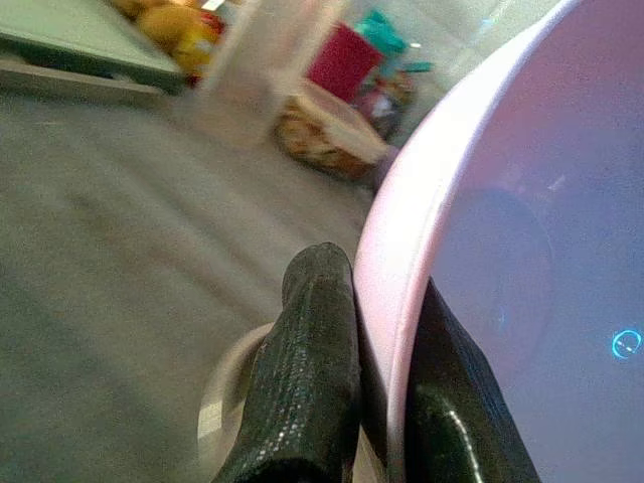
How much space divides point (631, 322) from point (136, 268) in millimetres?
225

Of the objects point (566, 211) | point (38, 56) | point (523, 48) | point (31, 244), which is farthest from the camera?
point (38, 56)

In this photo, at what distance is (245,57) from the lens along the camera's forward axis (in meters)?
0.384

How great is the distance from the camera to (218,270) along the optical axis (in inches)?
10.23

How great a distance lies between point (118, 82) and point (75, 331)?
0.247 metres

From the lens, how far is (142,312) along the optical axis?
20.3cm

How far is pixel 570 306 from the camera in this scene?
0.137 metres

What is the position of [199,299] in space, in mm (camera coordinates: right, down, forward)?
(-70, 36, 231)

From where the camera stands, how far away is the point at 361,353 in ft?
0.221

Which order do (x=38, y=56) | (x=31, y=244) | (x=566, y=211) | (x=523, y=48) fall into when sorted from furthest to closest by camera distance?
(x=38, y=56) > (x=31, y=244) > (x=566, y=211) > (x=523, y=48)

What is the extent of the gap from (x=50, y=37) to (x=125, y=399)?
280 millimetres

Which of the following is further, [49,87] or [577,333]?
[49,87]

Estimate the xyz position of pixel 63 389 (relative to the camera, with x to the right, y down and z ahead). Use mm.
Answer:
(-98, 59, 153)

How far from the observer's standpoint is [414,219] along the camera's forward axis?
63 mm

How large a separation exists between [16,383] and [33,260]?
0.066 meters

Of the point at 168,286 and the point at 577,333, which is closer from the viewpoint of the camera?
the point at 577,333

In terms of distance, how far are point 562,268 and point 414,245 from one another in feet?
0.323

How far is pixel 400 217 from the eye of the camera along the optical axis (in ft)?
0.225

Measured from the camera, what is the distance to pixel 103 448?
0.144 m

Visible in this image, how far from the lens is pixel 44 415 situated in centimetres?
14.2

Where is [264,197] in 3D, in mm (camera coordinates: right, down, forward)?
(-53, -35, 372)

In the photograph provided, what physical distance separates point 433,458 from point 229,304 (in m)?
0.200

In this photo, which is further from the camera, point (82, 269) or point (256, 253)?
point (256, 253)
